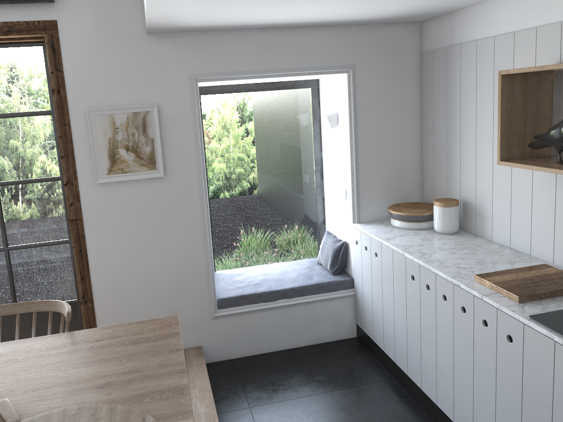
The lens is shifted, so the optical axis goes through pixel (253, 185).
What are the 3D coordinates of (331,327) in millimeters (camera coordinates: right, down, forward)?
(591, 1068, 3645)

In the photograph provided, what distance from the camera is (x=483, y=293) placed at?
2.19m

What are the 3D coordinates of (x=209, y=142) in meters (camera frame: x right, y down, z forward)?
(-0.35, -0.34, 3.84)

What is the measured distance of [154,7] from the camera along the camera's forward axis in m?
2.32

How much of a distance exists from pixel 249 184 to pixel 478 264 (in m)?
1.90

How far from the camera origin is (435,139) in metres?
3.40

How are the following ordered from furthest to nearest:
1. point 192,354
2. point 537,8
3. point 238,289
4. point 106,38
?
point 238,289
point 192,354
point 106,38
point 537,8

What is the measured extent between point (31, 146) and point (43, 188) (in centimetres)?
28

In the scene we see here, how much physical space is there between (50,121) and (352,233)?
2220 millimetres

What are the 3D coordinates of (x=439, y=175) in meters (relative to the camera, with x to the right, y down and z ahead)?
(1.30, -0.07, 3.40)

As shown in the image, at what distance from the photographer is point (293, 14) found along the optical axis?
276 centimetres

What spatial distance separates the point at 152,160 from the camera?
125 inches

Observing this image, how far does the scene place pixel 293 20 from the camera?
298 cm

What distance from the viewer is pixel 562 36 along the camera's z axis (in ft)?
7.51

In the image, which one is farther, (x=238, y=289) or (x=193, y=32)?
(x=238, y=289)

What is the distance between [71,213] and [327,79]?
2.11 meters

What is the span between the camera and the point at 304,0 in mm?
2398

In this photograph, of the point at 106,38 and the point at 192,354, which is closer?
the point at 106,38

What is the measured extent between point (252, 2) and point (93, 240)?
1.82m

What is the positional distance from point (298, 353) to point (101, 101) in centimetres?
222

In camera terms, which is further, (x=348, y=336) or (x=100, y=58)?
(x=348, y=336)

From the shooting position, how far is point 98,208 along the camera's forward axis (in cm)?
316

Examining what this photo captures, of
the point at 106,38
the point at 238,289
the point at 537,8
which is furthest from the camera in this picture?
the point at 238,289
